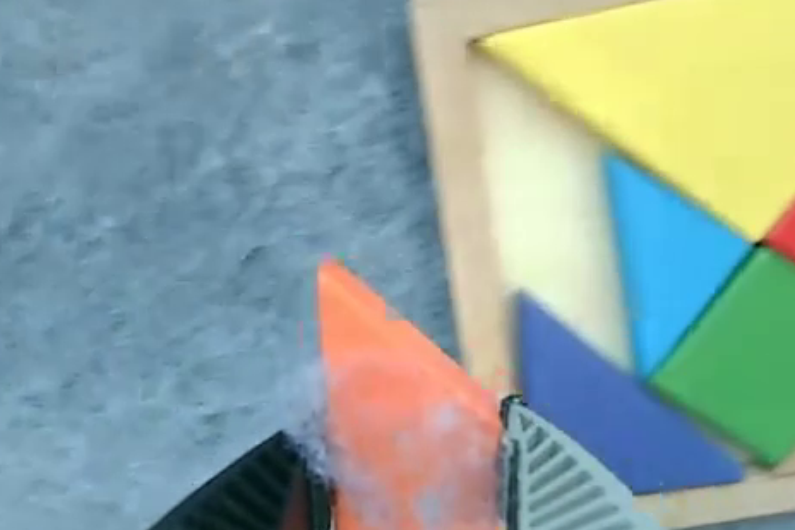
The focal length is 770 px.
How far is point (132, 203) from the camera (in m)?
0.165
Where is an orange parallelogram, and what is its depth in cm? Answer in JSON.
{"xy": [413, 427], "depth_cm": 11.8}
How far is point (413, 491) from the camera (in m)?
0.121
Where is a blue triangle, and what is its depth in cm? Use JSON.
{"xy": [657, 453], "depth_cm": 16.6}
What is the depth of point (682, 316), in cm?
15.7
